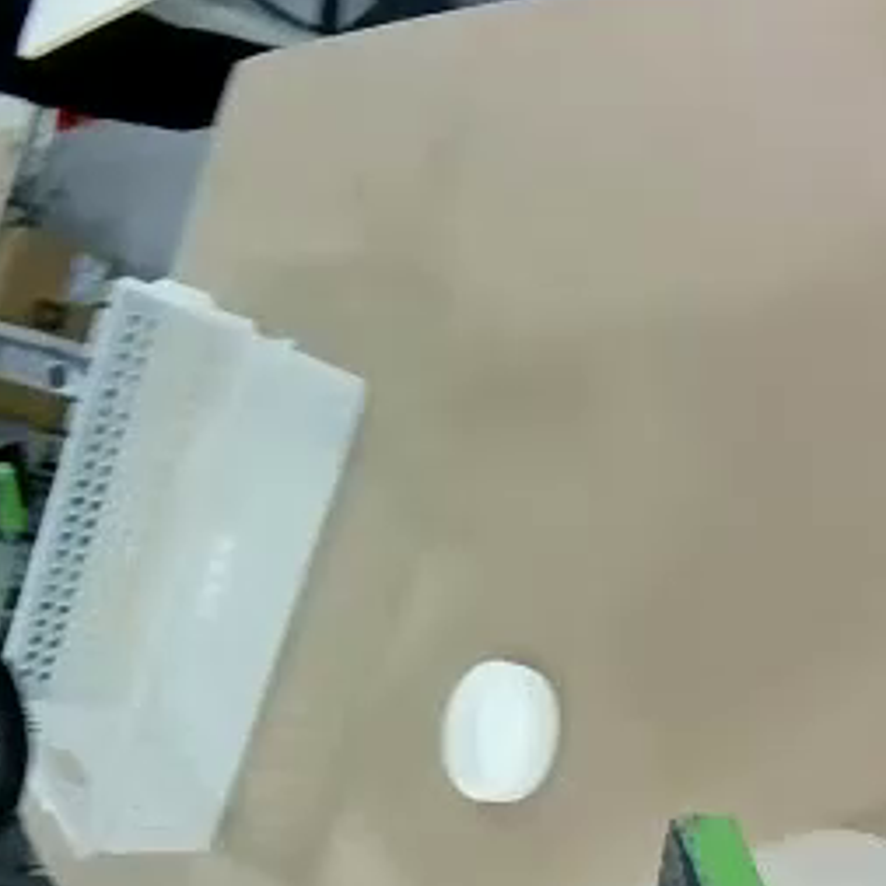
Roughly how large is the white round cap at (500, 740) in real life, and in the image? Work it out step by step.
Actual size ≈ 5.5 cm
Opposite edges: (500, 660), (500, 803)
Size in the image = 803 − 660 = 143 px
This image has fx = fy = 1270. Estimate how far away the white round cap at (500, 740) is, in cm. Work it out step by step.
Depth = focal length × actual size / size in the image = 1270 × 5.5 / 143 = 48.8 cm
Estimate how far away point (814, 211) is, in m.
0.392
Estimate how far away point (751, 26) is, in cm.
43.4
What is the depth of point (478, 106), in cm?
59.0
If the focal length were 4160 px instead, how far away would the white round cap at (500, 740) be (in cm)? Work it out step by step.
Depth = focal length × actual size / size in the image = 4160 × 5.5 / 143 = 160.0 cm
